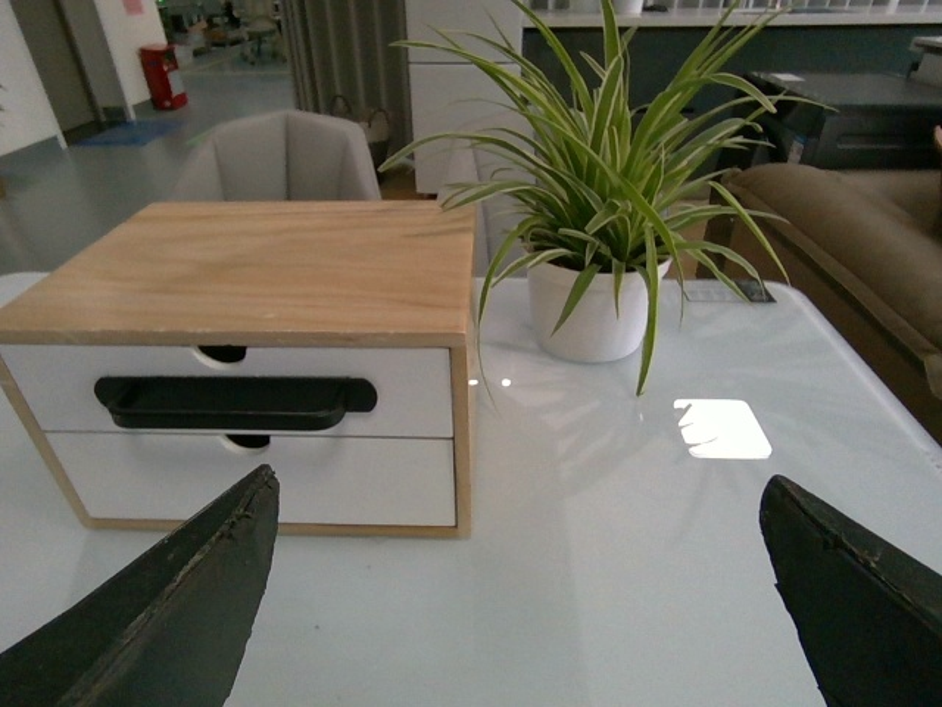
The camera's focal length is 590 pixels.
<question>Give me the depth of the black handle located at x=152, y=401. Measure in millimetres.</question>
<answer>409 millimetres.</answer>
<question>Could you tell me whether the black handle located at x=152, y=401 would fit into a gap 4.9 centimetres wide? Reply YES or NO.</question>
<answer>YES.</answer>
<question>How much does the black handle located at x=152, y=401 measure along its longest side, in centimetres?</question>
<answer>around 18.9 centimetres</answer>
